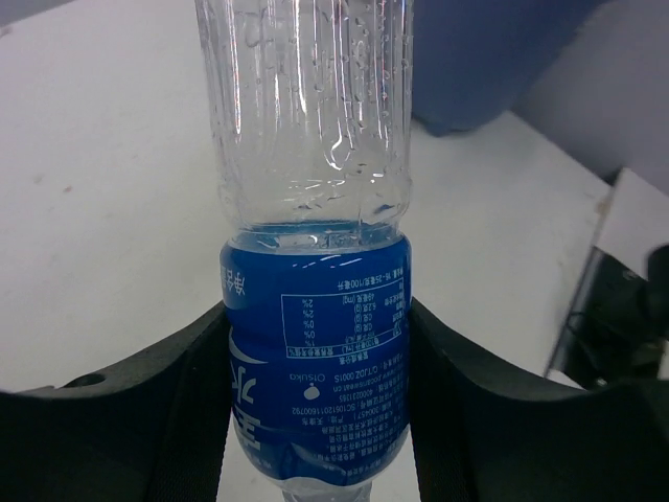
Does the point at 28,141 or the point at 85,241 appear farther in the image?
the point at 28,141

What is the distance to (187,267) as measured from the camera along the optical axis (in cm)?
38.2

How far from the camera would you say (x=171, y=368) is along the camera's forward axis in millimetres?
81

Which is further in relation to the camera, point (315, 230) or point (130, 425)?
point (315, 230)

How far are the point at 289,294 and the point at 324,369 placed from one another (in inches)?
0.82

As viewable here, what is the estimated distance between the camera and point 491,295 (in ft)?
1.534

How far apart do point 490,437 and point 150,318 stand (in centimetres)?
34.5

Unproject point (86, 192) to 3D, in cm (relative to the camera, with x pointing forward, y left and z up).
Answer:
(38.5, 24.3, 5.9)

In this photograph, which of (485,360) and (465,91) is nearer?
(485,360)

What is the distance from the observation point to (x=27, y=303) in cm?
33.0

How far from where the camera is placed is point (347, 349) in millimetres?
101

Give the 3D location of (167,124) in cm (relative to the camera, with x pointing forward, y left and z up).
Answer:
(44.5, 19.0, 14.2)

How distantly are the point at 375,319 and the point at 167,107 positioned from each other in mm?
447

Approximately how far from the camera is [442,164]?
0.538m

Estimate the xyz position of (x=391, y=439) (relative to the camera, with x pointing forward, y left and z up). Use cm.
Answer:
(11.4, -1.4, -5.2)

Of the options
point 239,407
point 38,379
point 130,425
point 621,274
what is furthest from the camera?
point 621,274

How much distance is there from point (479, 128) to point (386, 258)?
559 millimetres

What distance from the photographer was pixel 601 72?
22.60 inches

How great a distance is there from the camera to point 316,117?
0.092 meters

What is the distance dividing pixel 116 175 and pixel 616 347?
0.567 m

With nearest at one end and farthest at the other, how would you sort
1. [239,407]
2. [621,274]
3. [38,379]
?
[239,407] < [38,379] < [621,274]

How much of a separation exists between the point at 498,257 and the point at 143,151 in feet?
1.375

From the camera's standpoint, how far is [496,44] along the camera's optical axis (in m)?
0.431
